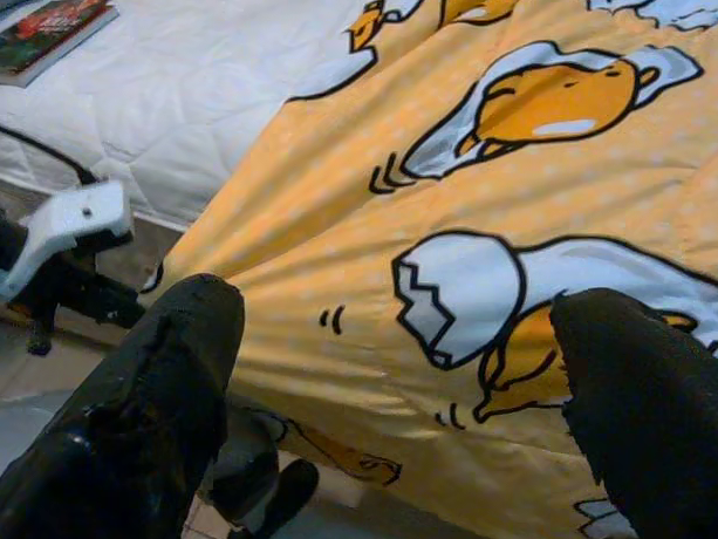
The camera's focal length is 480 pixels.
> What is the distance between the camera and point <206, 425> in inches?
Roughly 3 inches.
> Checking: how far is point <481, 468> from my camera right now in inches?
16 inches or so.
> What's the camera's distance to point <278, 297> in inches?
15 inches from the camera.
> How far back from the lens is point <648, 421> in inches?
Approximately 3 inches.
> From where this photo was taken, how far away is point <572, 129> in inches?
That's 15 inches.
> What depth does the camera see point <342, 295> at in inches?
Maybe 15 inches.
> Could you estimate how far point <66, 40> is from the camera in inches?
27 inches.
> Next, the distance between point <66, 40> and point <572, 129>. Report lengths in inches.
Straight line: 28 inches.
